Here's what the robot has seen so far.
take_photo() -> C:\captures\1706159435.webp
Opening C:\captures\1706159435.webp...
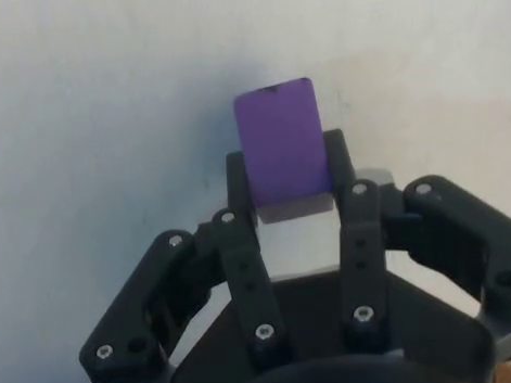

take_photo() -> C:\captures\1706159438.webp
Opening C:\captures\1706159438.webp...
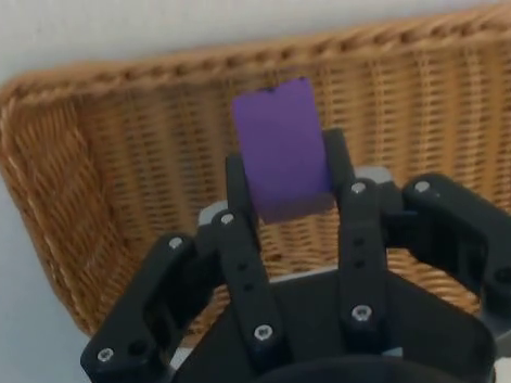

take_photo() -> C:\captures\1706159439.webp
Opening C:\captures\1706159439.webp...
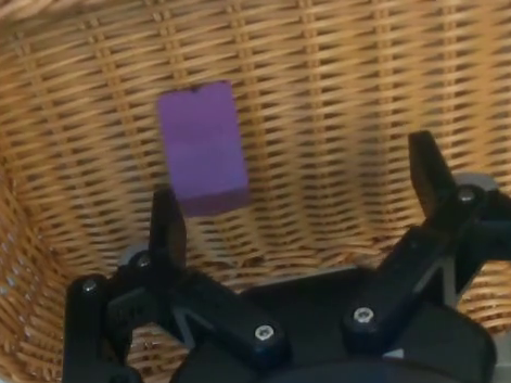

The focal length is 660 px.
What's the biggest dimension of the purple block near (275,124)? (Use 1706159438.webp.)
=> 4.0 centimetres
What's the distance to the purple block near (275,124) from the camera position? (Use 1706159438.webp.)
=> 20.4 centimetres
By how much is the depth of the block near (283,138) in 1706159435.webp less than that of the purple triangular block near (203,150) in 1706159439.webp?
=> 5.6 centimetres
